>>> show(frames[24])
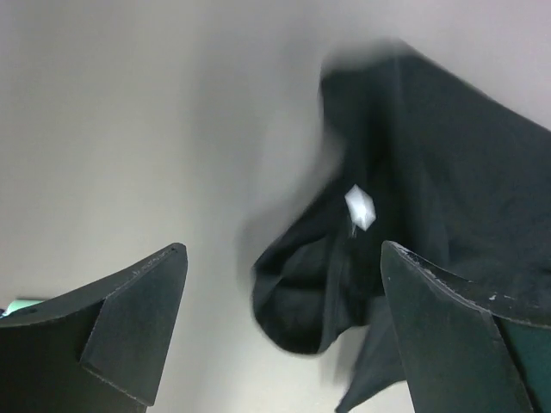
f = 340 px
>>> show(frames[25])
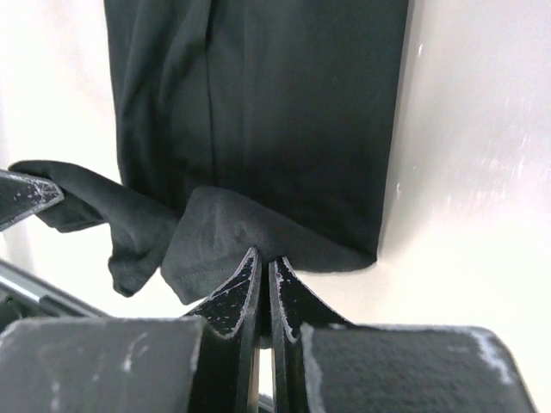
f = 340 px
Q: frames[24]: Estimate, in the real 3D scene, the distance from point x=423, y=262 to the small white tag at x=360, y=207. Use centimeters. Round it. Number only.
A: 16
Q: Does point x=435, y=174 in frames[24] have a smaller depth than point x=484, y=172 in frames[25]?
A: No.
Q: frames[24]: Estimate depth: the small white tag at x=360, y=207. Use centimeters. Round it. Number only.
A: 27
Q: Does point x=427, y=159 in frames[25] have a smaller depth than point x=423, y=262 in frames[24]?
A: No.
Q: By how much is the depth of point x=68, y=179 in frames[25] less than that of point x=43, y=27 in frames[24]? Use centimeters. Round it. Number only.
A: 4
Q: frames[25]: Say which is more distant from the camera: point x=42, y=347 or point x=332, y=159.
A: point x=332, y=159
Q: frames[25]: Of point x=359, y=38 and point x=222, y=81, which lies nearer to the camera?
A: point x=359, y=38
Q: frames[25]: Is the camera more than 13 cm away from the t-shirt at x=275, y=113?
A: Yes.
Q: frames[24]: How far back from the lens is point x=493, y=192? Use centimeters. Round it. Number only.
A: 28
